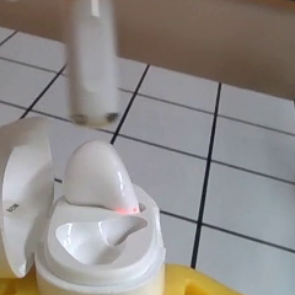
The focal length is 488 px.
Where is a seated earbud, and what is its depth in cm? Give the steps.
Pixel: (96, 176)
Opposite edges: (66, 168), (130, 181)
Apparent size = sqrt((130 - 66)^2 + (181 - 168)^2) = 65 px
Physical size ≈ 1.2 cm
Depth = focal length * physical size / apparent size = 488 * 1.2 / 65 = 9.0 cm
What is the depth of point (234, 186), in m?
0.470
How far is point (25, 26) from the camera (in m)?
0.767
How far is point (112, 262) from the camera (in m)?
0.072
